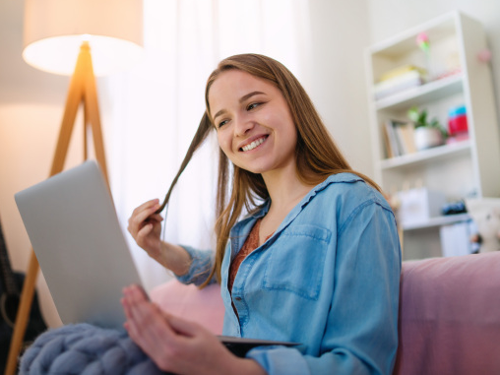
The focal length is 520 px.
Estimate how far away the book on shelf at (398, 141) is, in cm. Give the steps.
Endpoints: (390, 119), (395, 156)
Real size ≈ 21.1 cm
Apparent size = √((395 - 390)² + (156 - 119)²) = 37 px
Distance = focal length · real size / apparent size = 520 · 21.1 / 37 = 296.5 cm
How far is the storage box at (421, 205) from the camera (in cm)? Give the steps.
Endpoints: (398, 198), (445, 198)
Real size ≈ 24.6 cm
Apparent size = 445 - 398 = 47 px
Distance = focal length · real size / apparent size = 520 · 24.6 / 47 = 272.2 cm
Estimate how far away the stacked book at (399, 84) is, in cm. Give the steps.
Endpoints: (373, 88), (424, 71)
Real size ≈ 29.5 cm
Apparent size = √((424 - 373)² + (88 - 71)²) = 54 px
Distance = focal length · real size / apparent size = 520 · 29.5 / 54 = 284.1 cm
